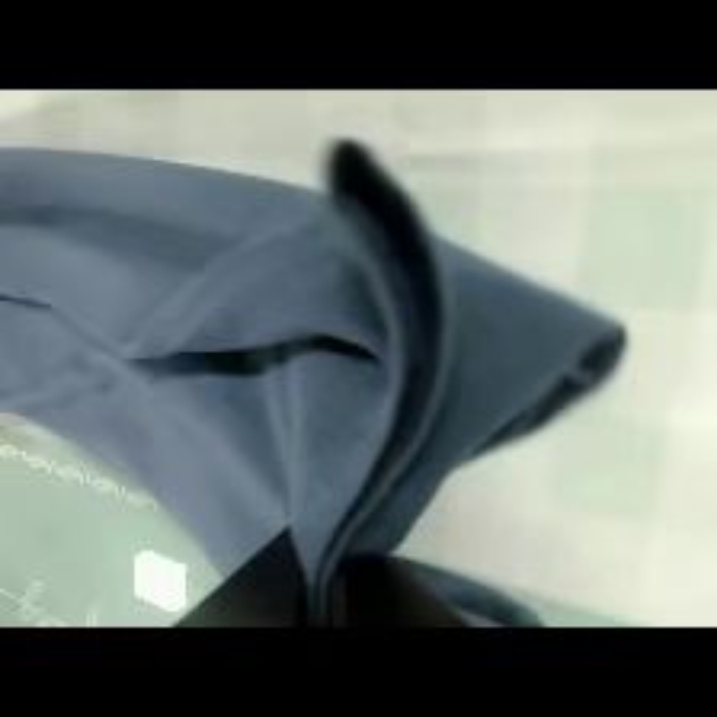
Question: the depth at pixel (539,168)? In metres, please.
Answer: 0.246 m

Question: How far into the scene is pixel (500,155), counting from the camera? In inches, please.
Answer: 9.9 in

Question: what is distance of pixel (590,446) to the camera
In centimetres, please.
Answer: 26.5 cm

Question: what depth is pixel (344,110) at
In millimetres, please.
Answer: 287 mm

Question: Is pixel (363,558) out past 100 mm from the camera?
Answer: yes

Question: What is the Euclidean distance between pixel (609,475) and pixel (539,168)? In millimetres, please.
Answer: 111 mm

